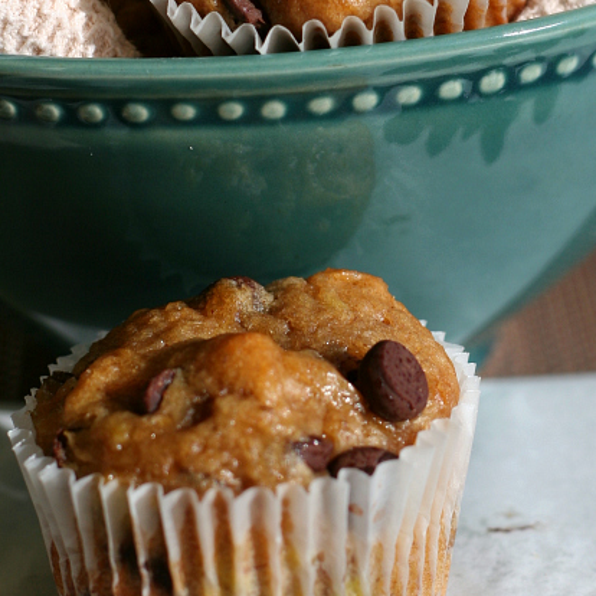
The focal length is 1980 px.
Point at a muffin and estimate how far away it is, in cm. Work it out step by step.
Location: (254, 482)
Edges: (59, 590), (470, 366)
Apparent size = √((470 − 59)² + (590 − 366)²) = 468 px
True size ≈ 6.8 cm
Distance = focal length × true size ÷ apparent size = 1980 × 6.8 ÷ 468 = 28.8 cm
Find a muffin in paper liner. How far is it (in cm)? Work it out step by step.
Location: (255, 565)
Edges: (56, 586), (454, 539)
Apparent size = √((454 − 56)² + (586 − 539)²) = 401 px
True size ≈ 5.8 cm
Distance = focal length × true size ÷ apparent size = 1980 × 5.8 ÷ 401 = 28.6 cm
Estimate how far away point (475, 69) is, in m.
0.317
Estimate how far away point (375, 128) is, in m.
0.315
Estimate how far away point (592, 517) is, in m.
0.342
